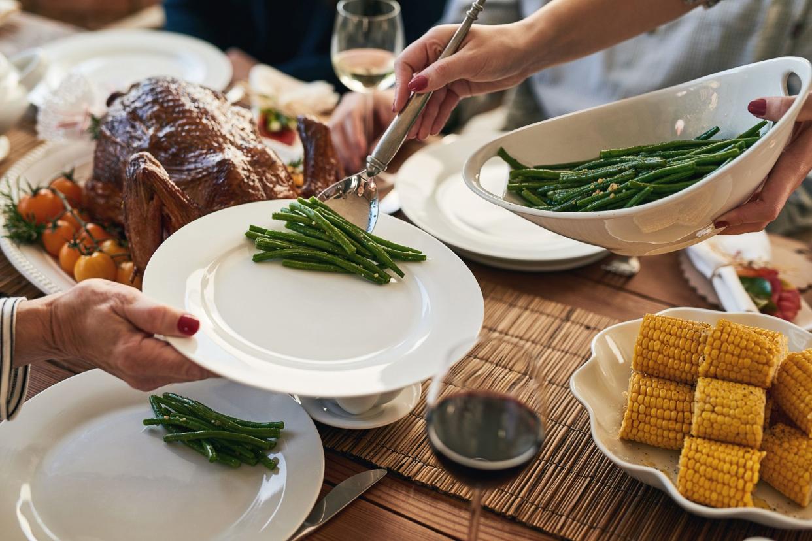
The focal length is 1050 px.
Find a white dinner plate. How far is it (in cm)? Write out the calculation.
Pixel: (312, 309)
Edge pixels: (144, 285), (477, 331)
Size in pixels = √((477 - 144)² + (331 - 285)²) = 336 px
Physical size ≈ 26.8 cm
Depth = focal length × physical size / size in pixels = 1050 × 26.8 / 336 = 83.8 cm
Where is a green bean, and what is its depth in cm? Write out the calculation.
Pixel: (323, 258)
Edge pixels: (253, 255), (389, 278)
Size in pixels = √((389 - 253)² + (278 - 255)²) = 138 px
Physical size ≈ 11.7 cm
Depth = focal length × physical size / size in pixels = 1050 × 11.7 / 138 = 89.0 cm
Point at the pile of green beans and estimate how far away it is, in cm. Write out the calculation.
Pixel: (624, 172)
Edge pixels: (507, 189), (758, 138)
Size in pixels = √((758 - 507)² + (189 - 138)²) = 256 px
Physical size ≈ 22.1 cm
Depth = focal length × physical size / size in pixels = 1050 × 22.1 / 256 = 90.6 cm
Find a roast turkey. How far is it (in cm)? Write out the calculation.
Pixel: (190, 160)
Edge pixels: (95, 170), (334, 150)
Size in pixels = √((334 - 95)² + (170 - 150)²) = 240 px
Physical size ≈ 24.7 cm
Depth = focal length × physical size / size in pixels = 1050 × 24.7 / 240 = 108.1 cm
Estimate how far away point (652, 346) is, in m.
0.854
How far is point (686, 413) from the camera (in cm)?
83.4
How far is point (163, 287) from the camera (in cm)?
82.6
